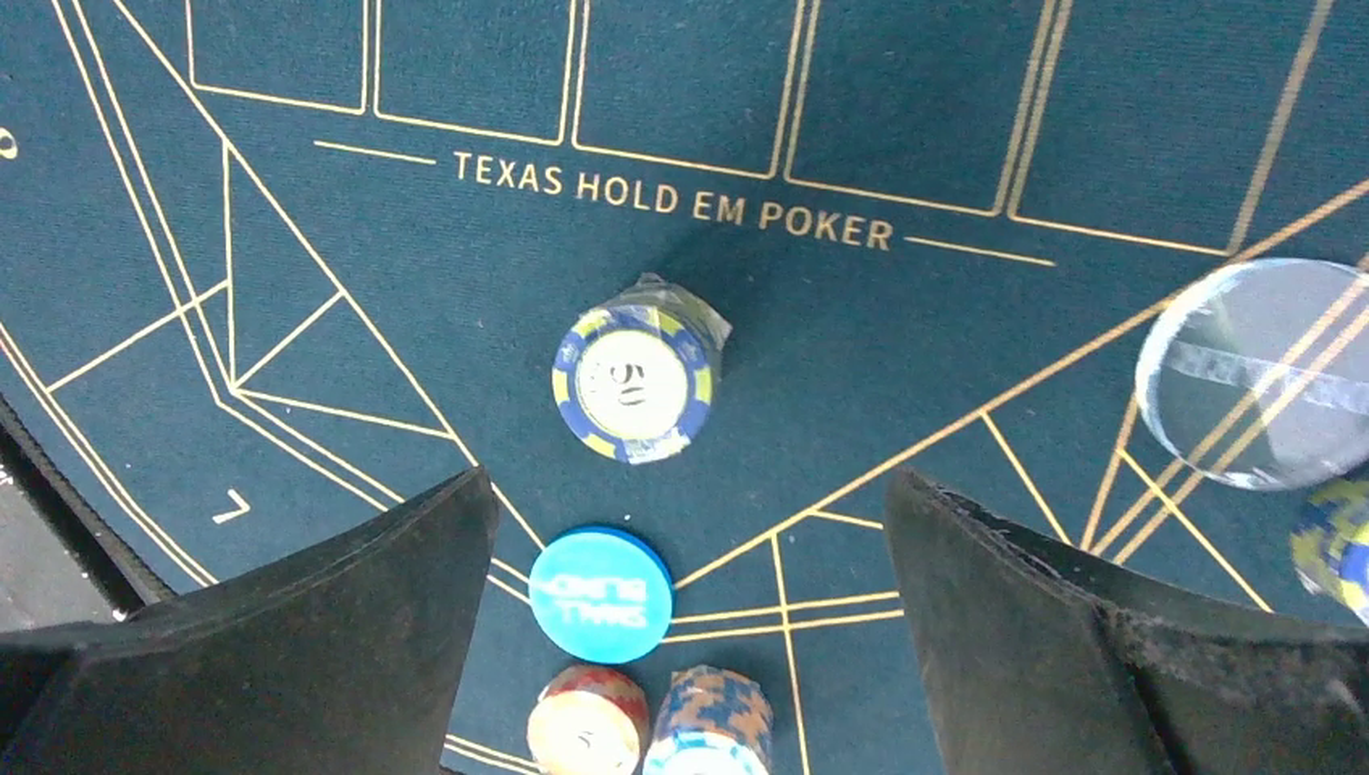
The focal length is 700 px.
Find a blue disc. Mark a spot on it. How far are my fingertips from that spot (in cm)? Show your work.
Where the fingertips would meet: pixel (687, 481), depth ≈ 14.9 cm
Blue disc: pixel (601, 590), depth ≈ 23.6 cm
Forward = object depth - fingertip depth = 23.6 - 14.9 = 8.7 cm
Right of the fingertips ≈ -3.0 cm
Down from the fingertips ≈ 4.7 cm
Total distance = √(forward² + right² + down²) = √(8.7² + (-3.0)² + 4.7²) = 10.3 cm
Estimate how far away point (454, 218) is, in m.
0.216
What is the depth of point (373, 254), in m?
0.223
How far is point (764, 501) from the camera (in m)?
0.225
